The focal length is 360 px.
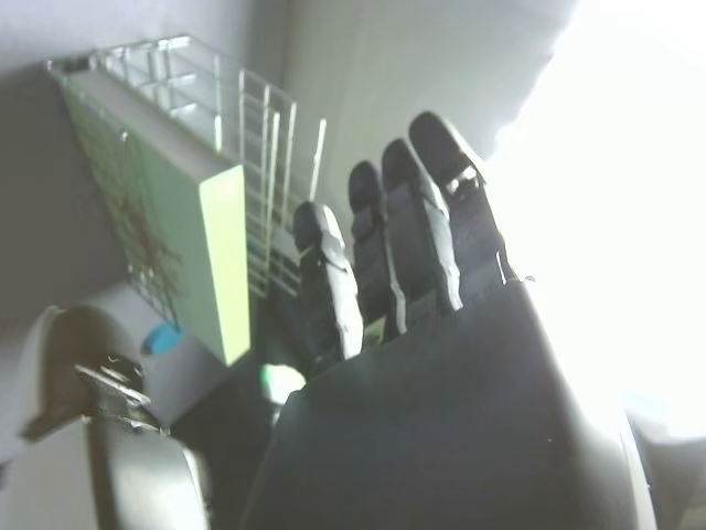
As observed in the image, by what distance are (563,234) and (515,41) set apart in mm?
222

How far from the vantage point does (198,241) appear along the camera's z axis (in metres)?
0.227

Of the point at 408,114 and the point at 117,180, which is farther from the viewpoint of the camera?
the point at 408,114

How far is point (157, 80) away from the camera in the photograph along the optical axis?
0.951 feet

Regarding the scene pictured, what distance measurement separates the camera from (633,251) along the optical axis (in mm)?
423

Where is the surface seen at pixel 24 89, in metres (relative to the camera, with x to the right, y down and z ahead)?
(-0.227, -0.120, 0.225)

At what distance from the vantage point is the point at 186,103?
32.1cm

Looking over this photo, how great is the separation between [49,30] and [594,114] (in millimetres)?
435

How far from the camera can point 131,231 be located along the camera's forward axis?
1.006 feet

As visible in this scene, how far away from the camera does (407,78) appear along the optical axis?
0.375m

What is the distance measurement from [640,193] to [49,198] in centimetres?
54.9

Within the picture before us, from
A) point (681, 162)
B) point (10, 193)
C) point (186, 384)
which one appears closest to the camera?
point (10, 193)

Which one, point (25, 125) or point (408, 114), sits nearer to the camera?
point (25, 125)

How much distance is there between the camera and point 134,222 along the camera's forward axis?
29.0 centimetres

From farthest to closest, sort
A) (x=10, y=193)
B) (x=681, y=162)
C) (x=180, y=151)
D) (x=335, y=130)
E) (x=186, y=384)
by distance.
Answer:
(x=186, y=384)
(x=335, y=130)
(x=681, y=162)
(x=10, y=193)
(x=180, y=151)

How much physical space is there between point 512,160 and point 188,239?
0.334 metres

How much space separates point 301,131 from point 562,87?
0.294 meters

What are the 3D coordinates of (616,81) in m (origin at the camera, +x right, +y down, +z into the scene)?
(0.219, -0.175, 0.319)

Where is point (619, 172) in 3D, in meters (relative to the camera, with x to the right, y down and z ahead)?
(0.256, -0.106, 0.370)

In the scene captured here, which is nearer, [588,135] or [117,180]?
[117,180]

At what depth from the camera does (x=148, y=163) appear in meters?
0.213

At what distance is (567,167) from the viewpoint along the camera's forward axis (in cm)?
38.3
